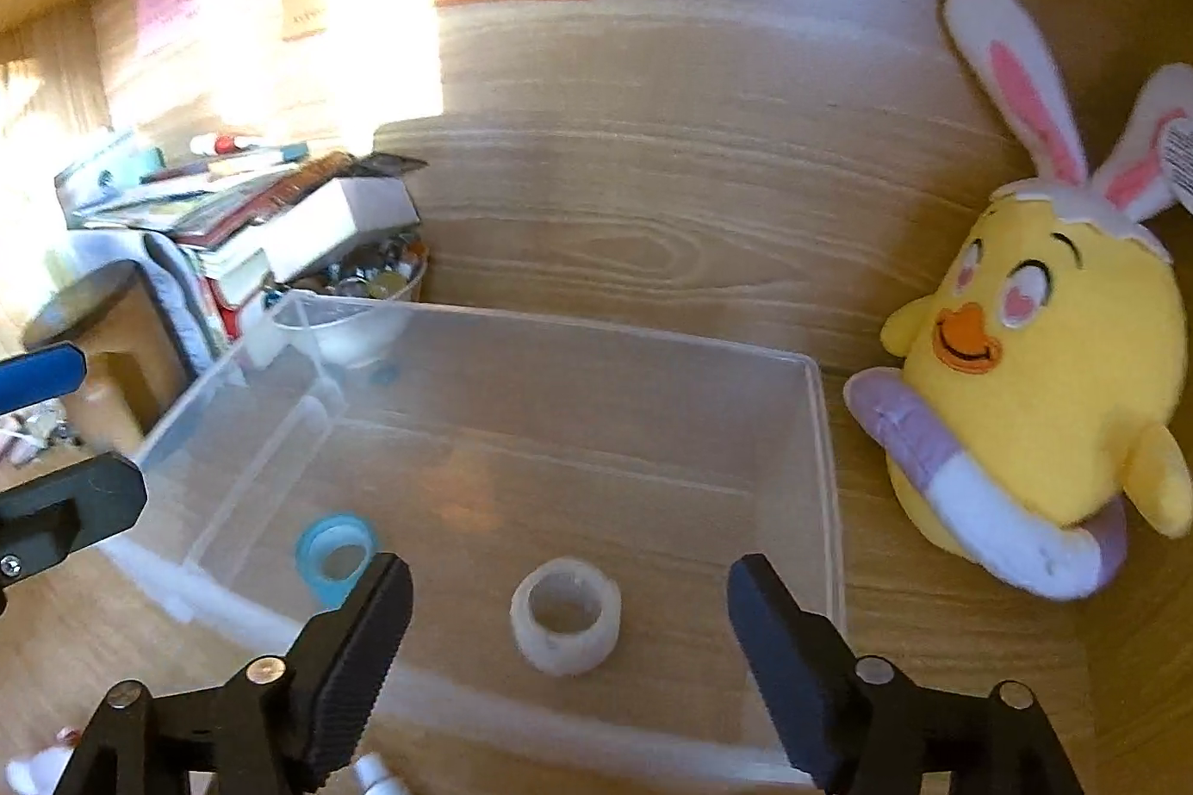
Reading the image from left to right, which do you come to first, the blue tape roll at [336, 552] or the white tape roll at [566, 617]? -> the blue tape roll
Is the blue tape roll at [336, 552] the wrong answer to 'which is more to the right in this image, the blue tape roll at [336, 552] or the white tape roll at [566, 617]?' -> yes
